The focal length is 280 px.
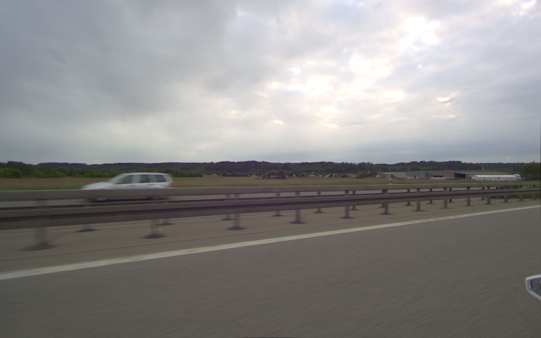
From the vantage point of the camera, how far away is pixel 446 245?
554 cm

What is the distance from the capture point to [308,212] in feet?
35.7

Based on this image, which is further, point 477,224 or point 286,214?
point 286,214

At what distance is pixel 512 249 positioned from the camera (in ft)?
17.8

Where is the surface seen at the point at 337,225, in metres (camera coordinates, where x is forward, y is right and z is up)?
(7.44, 1.76, -1.40)

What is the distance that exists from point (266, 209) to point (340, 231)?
193 centimetres

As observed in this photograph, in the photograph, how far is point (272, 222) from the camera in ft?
26.7

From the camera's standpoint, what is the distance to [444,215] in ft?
30.7

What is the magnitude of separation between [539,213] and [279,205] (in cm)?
1020

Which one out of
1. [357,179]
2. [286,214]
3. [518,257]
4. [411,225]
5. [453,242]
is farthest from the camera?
[357,179]

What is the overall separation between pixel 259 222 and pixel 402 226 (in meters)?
3.93

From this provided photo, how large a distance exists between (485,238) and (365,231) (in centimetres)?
260

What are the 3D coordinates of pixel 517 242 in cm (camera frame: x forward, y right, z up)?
(594, 524, -147)

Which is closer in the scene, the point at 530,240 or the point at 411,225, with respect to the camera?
the point at 530,240

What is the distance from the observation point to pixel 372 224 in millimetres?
7558

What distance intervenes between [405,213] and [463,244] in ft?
14.2

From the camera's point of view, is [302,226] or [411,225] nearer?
[302,226]

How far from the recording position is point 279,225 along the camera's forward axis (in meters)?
7.31

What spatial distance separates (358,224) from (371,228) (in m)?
0.68

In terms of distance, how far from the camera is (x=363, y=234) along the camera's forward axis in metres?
6.33

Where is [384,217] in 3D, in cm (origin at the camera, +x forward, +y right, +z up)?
(869, 350, -140)

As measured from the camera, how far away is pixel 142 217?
5824 millimetres

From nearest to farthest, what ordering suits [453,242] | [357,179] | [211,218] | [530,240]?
[453,242], [530,240], [211,218], [357,179]
